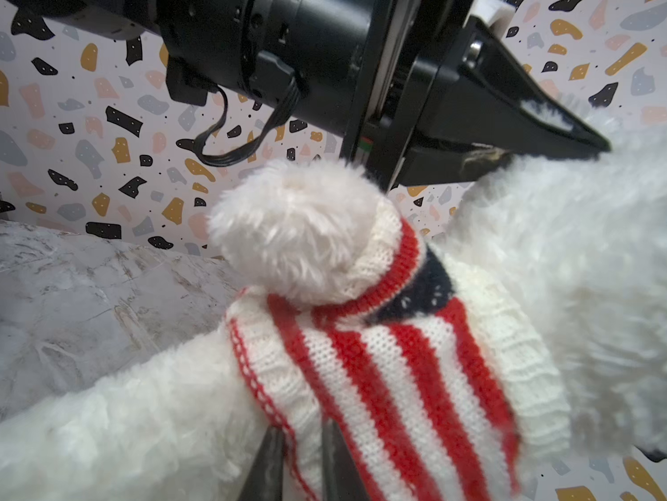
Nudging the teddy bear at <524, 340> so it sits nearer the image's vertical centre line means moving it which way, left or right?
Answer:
left
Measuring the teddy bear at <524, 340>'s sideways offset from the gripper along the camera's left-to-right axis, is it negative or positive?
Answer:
positive
